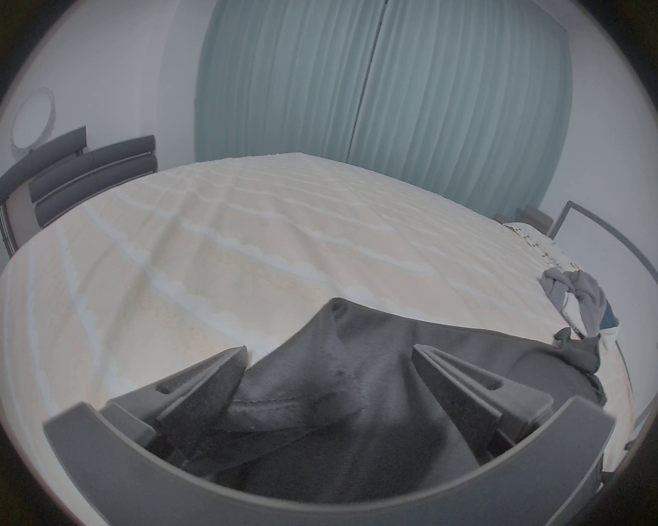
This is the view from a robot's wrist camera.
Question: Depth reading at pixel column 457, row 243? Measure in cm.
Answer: approx. 31.2 cm

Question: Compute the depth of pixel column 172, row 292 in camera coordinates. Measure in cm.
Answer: approx. 11.2 cm

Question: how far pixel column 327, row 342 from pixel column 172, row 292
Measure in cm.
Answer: approx. 12.5 cm

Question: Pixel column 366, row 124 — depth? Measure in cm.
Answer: approx. 103.8 cm

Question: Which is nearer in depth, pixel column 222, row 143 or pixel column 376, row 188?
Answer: pixel column 376, row 188

